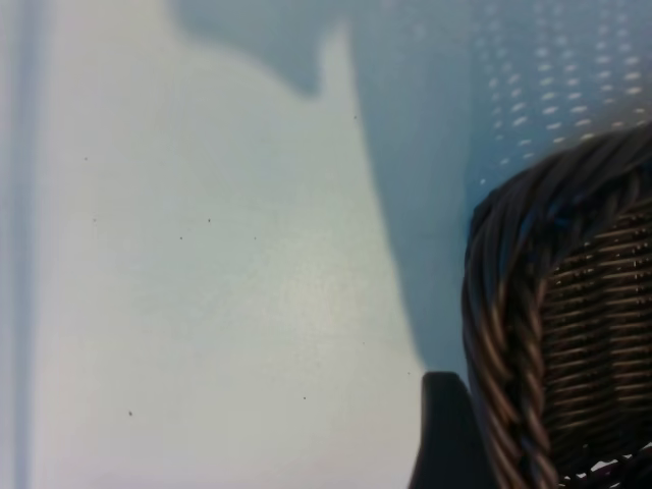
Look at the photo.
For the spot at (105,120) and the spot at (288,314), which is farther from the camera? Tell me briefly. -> The spot at (288,314).
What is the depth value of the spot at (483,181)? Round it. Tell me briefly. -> I'd say 16cm.
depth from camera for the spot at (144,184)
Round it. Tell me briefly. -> Approximately 15cm.
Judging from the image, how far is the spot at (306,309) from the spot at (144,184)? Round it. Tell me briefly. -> About 6cm apart.
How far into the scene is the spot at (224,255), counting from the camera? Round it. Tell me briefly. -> Roughly 17cm from the viewpoint.
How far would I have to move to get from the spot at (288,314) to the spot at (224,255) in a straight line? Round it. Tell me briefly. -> Looks like 3cm.
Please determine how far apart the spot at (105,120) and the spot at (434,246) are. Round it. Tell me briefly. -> ~11cm
